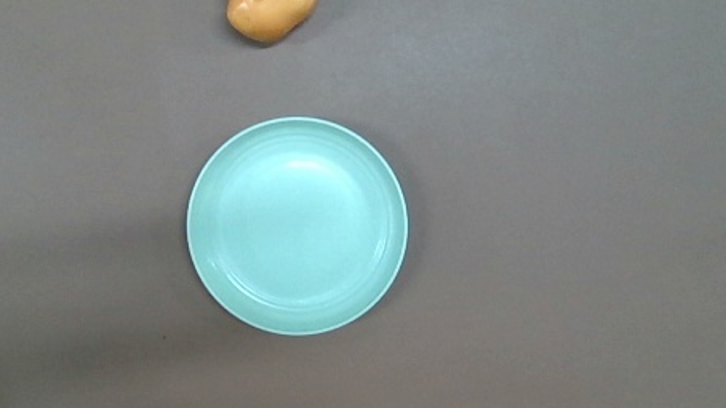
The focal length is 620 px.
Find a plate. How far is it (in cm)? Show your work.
Location: (296, 224)
Edges: (187, 226), (406, 226)
Span in pixels = 406 − 187 = 219 px
Actual span ≈ 19.7 cm
Distance = focal length × actual span / span in pixels = 620 × 19.7 / 219 = 55.8 cm
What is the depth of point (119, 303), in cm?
58.9
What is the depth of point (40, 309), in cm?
58.9
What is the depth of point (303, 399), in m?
0.613
